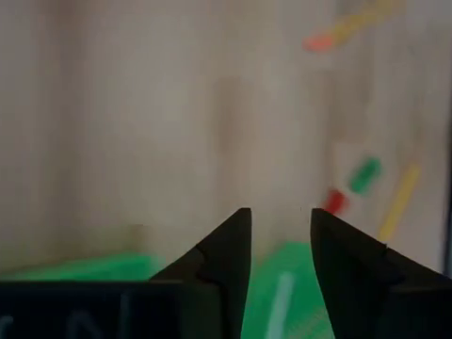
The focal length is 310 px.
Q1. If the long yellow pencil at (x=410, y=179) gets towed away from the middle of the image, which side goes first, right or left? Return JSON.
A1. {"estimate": "right"}

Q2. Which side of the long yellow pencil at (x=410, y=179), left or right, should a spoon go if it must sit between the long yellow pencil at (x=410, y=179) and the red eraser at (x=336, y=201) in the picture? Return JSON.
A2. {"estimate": "left"}

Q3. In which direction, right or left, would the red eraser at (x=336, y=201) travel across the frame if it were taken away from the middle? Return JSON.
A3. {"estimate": "right"}

